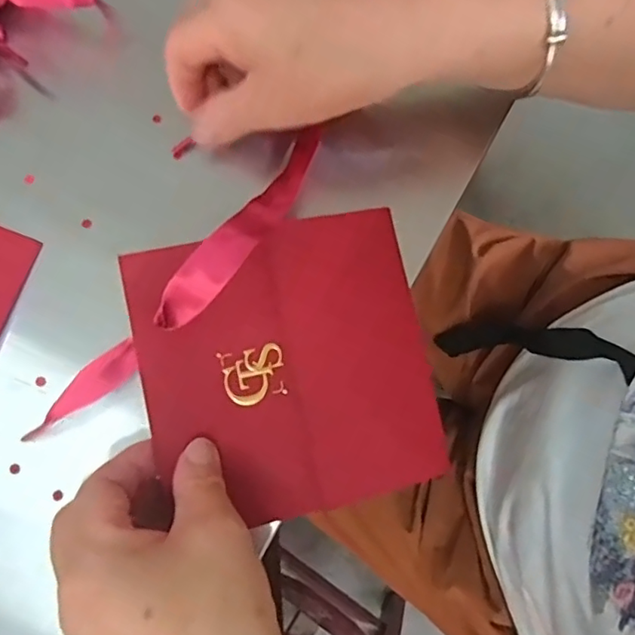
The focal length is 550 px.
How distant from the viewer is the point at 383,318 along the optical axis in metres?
0.28

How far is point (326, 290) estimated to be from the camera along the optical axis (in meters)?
0.27

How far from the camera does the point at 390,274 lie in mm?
284

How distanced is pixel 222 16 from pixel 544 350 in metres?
0.30

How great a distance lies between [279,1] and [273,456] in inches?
7.92

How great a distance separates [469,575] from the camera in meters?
0.40

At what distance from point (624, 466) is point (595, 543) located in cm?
4.3

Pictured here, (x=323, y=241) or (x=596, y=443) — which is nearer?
(x=323, y=241)

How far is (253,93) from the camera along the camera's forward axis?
260 millimetres

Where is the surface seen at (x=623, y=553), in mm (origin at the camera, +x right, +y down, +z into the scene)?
(153, 118, 275)

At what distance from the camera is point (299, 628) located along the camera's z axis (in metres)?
0.80

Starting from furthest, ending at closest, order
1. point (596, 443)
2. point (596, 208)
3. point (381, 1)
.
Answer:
point (596, 208)
point (596, 443)
point (381, 1)

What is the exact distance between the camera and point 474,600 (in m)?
0.39

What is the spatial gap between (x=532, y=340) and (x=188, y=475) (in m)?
0.27

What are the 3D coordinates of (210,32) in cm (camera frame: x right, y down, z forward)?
(-4.7, -12.6, 24.3)

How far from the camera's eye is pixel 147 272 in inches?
10.50

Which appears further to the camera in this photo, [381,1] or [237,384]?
[237,384]

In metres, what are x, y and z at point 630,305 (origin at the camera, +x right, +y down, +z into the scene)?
(0.229, -0.009, 0.403)

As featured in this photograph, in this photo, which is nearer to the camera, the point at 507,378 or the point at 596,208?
the point at 507,378

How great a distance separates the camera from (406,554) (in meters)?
0.43

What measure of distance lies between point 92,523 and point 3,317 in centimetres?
13.7

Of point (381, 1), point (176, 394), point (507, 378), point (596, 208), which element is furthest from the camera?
point (596, 208)

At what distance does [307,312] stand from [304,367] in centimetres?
2.7
